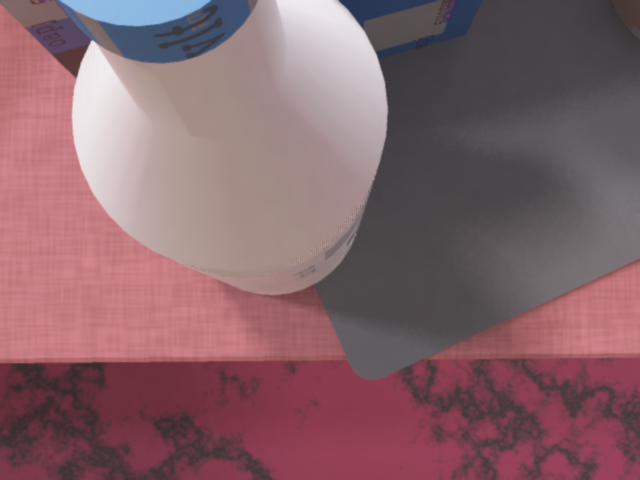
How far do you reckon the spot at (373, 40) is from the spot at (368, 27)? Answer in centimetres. 2.0 centimeters
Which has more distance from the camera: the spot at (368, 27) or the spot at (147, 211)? The spot at (368, 27)
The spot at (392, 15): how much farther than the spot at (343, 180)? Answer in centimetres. 14.6 centimeters
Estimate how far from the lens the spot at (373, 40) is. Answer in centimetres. 39.3 centimeters
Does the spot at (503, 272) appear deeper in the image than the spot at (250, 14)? Yes
